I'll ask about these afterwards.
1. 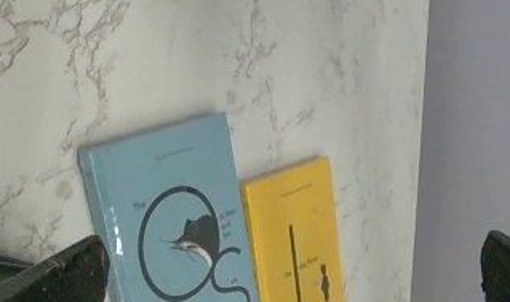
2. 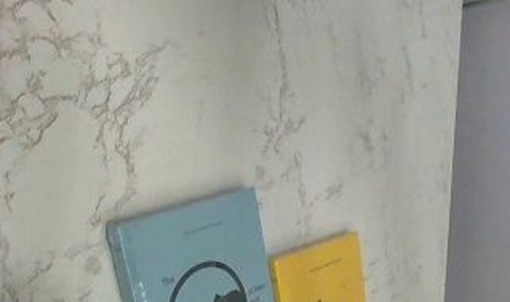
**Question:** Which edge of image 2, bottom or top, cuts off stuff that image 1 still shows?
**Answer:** bottom

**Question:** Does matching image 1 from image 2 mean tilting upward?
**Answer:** no

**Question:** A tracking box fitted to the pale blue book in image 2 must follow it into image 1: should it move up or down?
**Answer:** up

